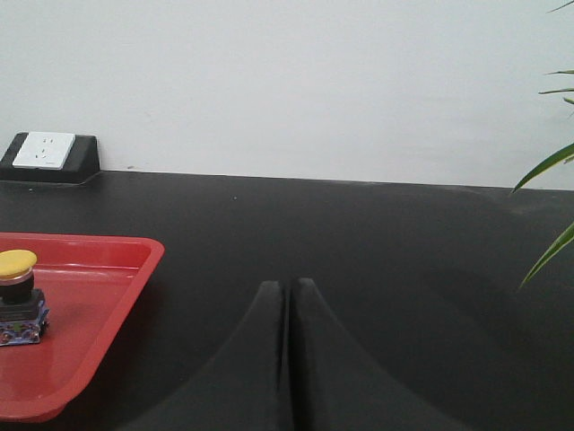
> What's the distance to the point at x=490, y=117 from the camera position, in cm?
85 cm from the camera.
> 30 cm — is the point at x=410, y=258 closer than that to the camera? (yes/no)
No.
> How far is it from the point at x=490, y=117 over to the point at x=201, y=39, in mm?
Straight line: 556 mm.
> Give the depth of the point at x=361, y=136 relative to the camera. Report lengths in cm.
It's about 86 cm away.
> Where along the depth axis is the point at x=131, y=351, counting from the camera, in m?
I'd estimate 0.39 m.
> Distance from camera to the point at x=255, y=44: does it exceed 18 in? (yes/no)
Yes.
